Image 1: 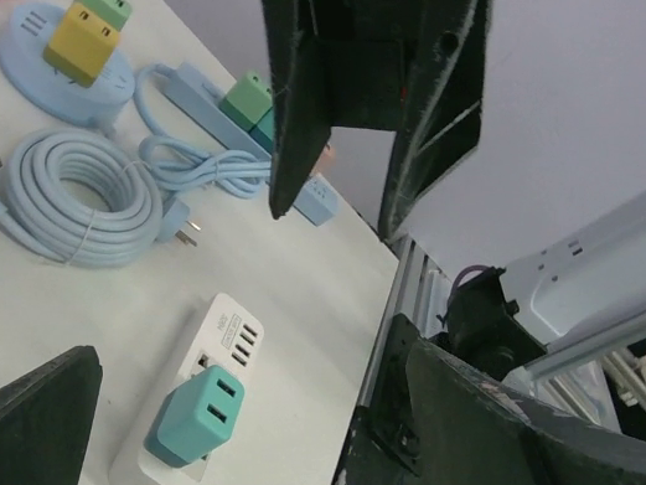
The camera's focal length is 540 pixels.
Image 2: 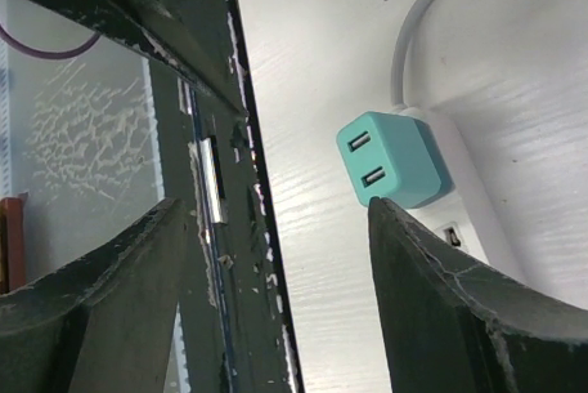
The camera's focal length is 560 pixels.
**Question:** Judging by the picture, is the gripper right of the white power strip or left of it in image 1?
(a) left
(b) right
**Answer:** b

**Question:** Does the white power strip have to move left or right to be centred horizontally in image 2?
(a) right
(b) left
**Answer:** b

